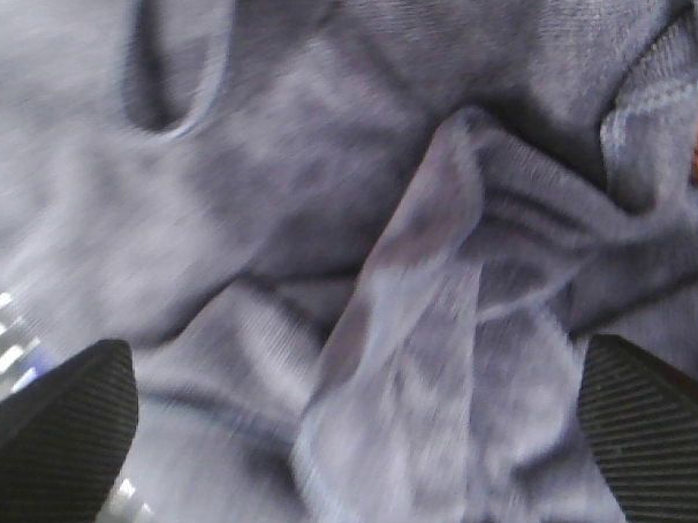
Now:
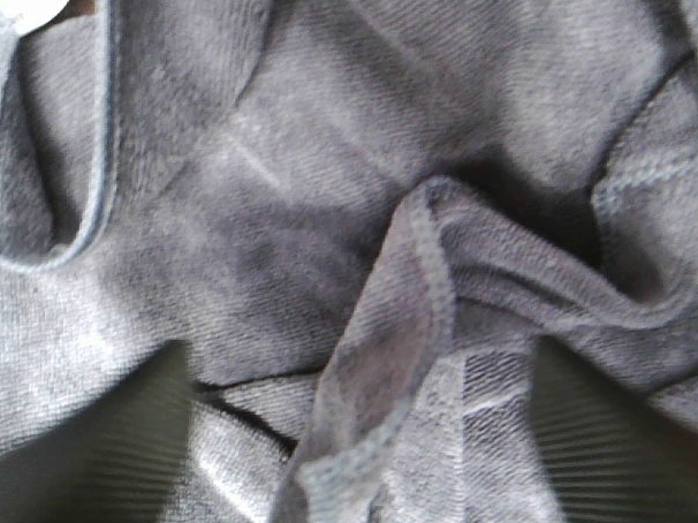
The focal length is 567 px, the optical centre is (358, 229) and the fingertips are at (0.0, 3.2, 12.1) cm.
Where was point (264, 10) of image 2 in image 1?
out of view
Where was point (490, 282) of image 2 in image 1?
[509, 201]
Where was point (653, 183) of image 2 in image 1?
[652, 112]
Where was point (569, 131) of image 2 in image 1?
[587, 69]
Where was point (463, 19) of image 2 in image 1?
out of view
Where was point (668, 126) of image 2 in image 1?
[666, 63]
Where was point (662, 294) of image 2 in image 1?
[654, 209]
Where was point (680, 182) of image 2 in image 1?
[673, 110]
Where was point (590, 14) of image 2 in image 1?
out of view
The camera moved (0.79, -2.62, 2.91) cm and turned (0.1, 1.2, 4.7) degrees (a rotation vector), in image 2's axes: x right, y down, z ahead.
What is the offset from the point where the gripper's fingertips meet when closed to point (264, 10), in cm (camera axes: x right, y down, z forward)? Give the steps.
Same point in image 1: out of view, so can't triangulate
Estimated depth ≈ 12.9 cm
Right of the camera = (x - centre x) · depth / focal length = (264 - 358) · 12.9 / 567 = -2.1 cm
Down from the camera = (y - centre y) · depth / focal length = (10 - 229) · 12.9 / 567 = -5.0 cm
Offset = (right, down, depth) - fingertips = (-2.1, -5.0, 12.9) - (0.0, 3.2, 12.1) = (-2.1, -8.2, 0.8) cm
Would closing now pinch that exact spot? no
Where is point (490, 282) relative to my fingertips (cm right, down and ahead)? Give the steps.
Same point in image 1: (509, 201)
Lens distortion: small
With the camera's turn undone = (509, 201) rotated by (-0.1, -1.2, -4.7) degrees = (494, 190)
Disparity in y = 190 - 282 = -92 px
Pixels from centre = 190 - 229 = -39 px
Depth = (focal length · move down - pixels from centre · move ahead) / disparity = (567 · (-2.62) - (-39) · 2.91) / (-92) = (-1485.54 - (-113.49)) / (-92) = -1372.05 / (-92) = 14.9 cm
Right of the camera = (x - centre x) · depth / focal length = (490 - 358) · 14.9 / 567 = 3.5 cm
Down from the camera = (y - centre y) · depth / focal length = (282 - 229) · 14.9 / 567 = 1.4 cm
Offset = (right, down, depth) - fingertips = (3.5, 1.4, 14.9) - (0.0, 3.2, 12.1) = (3.5, -1.8, 2.8) cm
Would closing now pinch that exact spot? no
